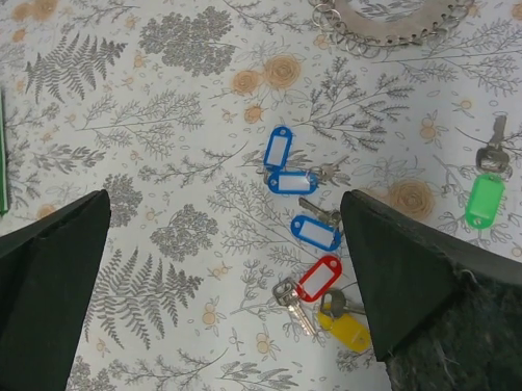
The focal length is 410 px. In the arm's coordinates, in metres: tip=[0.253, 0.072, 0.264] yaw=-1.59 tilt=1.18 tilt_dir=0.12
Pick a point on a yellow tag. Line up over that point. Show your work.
Yellow tag: pixel (345, 328)
Going straight down, the gripper lands at: (314, 238)
Offset right in the picture ≈ 0.022 m
Offset up in the picture ≈ -0.078 m
Picture right, in the arm's axes = (cos(yaw), sin(yaw)) = (cos(-1.59), sin(-1.59)) = (-0.019, -1.000)
Picture up, in the arm's axes = (-sin(yaw), cos(yaw)) = (1.000, -0.019)
Move = offset right * picture right + offset up * picture up = 0.022 * (-0.019, -1.000) + (-0.078) * (1.000, -0.019) = (-0.078, -0.021) m
Target = tip + move = (0.253, 0.072) + (-0.078, -0.021) = (0.175, 0.051) m
Length of the move = sqrt((-0.078)^2 + (-0.021)^2) = 0.081 m
Already lined up (within 0.02 m)? 0.081 >= 0.02, so no
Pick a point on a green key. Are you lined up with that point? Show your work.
Green key: pixel (487, 193)
Going straight down, the gripper lands at: (314, 238)
Offset right in the picture ≈ 0.148 m
Offset up in the picture ≈ 0.035 m
Picture right, in the arm's axes = (cos(yaw), sin(yaw)) = (cos(-1.59), sin(-1.59)) = (-0.019, -1.000)
Picture up, in the arm's axes = (-sin(yaw), cos(yaw)) = (1.000, -0.019)
Move = offset right * picture right + offset up * picture up = 0.148 * (-0.019, -1.000) + 0.035 * (1.000, -0.019) = (0.032, -0.149) m
Target = tip + move = (0.253, 0.072) + (0.032, -0.149) = (0.285, -0.077) m
Length of the move = sqrt(0.032^2 + (-0.149)^2) = 0.152 m
Lined up (within 0.02 m)? 0.152 >= 0.02, so no
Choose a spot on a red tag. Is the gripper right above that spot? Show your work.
Red tag: pixel (320, 277)
Going straight down, the gripper lands at: (314, 238)
Offset right in the picture ≈ 0.004 m
Offset up in the picture ≈ -0.035 m
Picture right, in the arm's axes = (cos(yaw), sin(yaw)) = (cos(-1.59), sin(-1.59)) = (-0.019, -1.000)
Picture up, in the arm's axes = (-sin(yaw), cos(yaw)) = (1.000, -0.019)
Move = offset right * picture right + offset up * picture up = 0.004 * (-0.019, -1.000) + (-0.035) * (1.000, -0.019) = (-0.035, -0.003) m
Target = tip + move = (0.253, 0.072) + (-0.035, -0.003) = (0.218, 0.069) m
Length of the move = sqrt((-0.035)^2 + (-0.003)^2) = 0.035 m
Lined up (within 0.02 m)? 0.035 >= 0.02, so no
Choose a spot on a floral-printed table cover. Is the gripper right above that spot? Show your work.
Floral-printed table cover: pixel (137, 21)
Going straight down, the gripper lands at: (314, 238)
Offset right in the picture ≈ -0.205 m
Offset up in the picture ≈ 0.272 m
Picture right, in the arm's axes = (cos(yaw), sin(yaw)) = (cos(-1.59), sin(-1.59)) = (-0.019, -1.000)
Picture up, in the arm's axes = (-sin(yaw), cos(yaw)) = (1.000, -0.019)
Move = offset right * picture right + offset up * picture up = -0.205 * (-0.019, -1.000) + 0.272 * (1.000, -0.019) = (0.276, 0.200) m
Target = tip + move = (0.253, 0.072) + (0.276, 0.200) = (0.529, 0.272) m
Length of the move = sqrt(0.276^2 + 0.200^2) = 0.341 m
Lined up (within 0.02 m)? 0.341 >= 0.02, so no
